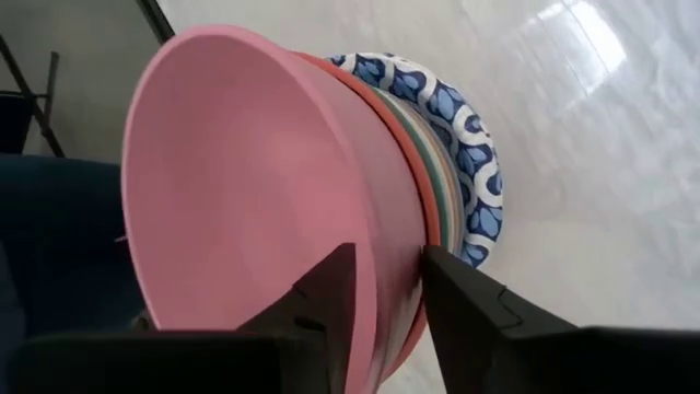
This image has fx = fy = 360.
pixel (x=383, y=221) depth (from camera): 88 millimetres
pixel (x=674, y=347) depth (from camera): 34 millimetres
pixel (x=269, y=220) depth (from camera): 172 millimetres
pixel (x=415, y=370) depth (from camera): 316 millimetres
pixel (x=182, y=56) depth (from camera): 121 millimetres
